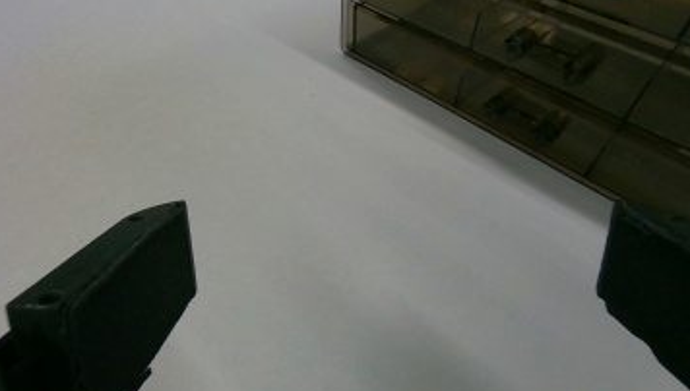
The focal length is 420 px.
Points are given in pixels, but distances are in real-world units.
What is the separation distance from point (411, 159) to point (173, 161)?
0.111 metres

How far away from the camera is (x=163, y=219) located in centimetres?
8.0

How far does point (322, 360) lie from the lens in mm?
139

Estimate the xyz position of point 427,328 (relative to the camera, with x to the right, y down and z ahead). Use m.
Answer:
(0.029, 0.046, 0.146)

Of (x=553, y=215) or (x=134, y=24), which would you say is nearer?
(x=553, y=215)

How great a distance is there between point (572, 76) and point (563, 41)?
15 mm

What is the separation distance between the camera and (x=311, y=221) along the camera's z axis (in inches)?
6.88

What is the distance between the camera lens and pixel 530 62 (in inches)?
6.91

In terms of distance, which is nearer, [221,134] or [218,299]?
[218,299]

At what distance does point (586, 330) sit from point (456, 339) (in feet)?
0.153

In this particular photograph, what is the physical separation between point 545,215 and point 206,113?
0.170m

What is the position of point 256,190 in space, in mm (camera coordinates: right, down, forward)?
(-38, -2, 185)

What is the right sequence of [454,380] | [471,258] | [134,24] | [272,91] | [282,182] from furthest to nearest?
[134,24], [272,91], [282,182], [471,258], [454,380]

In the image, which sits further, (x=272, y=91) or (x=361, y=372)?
(x=272, y=91)

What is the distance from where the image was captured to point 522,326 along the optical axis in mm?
146

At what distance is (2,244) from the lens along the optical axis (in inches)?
6.56

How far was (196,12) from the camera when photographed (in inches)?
11.22

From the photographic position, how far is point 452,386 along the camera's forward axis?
0.439 feet

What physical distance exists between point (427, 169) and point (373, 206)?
3.4 cm

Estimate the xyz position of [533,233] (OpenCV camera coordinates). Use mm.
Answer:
(78, 16, 172)

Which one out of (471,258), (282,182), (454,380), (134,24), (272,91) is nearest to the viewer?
(454,380)

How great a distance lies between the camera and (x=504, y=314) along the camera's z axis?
0.149 meters

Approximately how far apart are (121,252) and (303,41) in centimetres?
22.1
